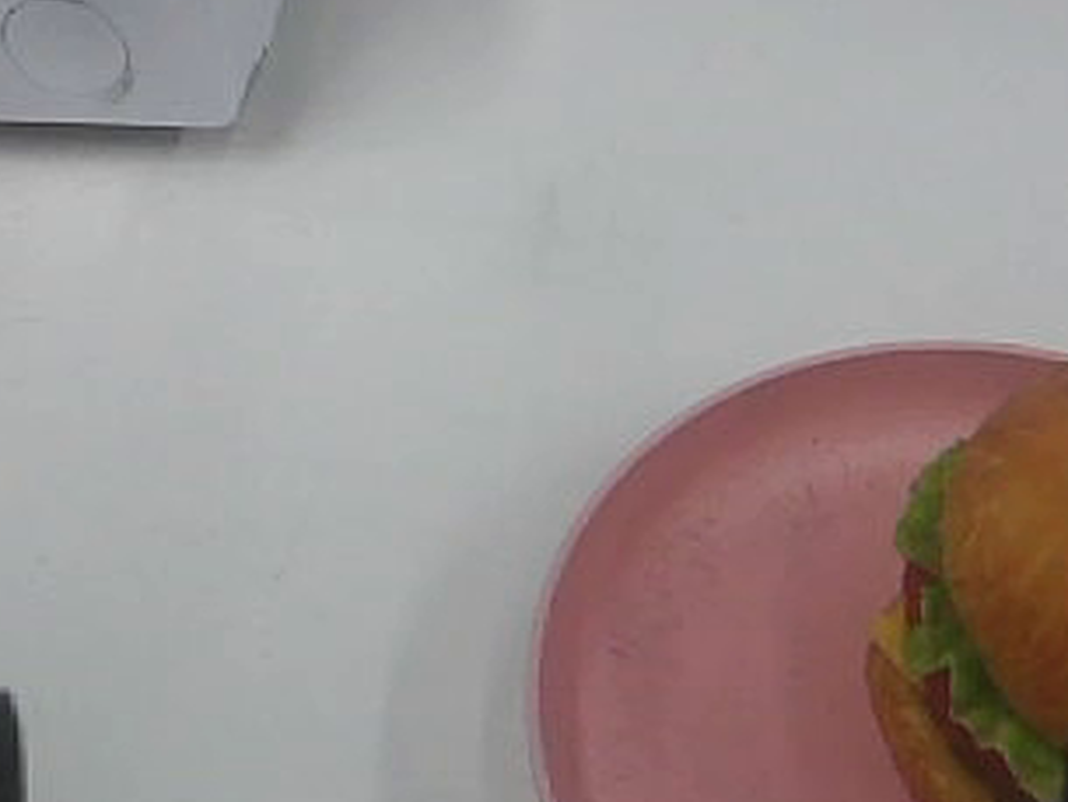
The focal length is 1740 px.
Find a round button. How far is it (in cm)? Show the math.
Location: (57, 40)
Endpoints: (5, 47), (127, 47)
Size in the image = 127 - 5 = 122 px
True size ~ 3.5 cm
Depth = focal length * true size / size in the image = 1740 * 3.5 / 122 = 49.9 cm
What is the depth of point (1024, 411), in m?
0.33
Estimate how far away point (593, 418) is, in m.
0.47
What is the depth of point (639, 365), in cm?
47.8
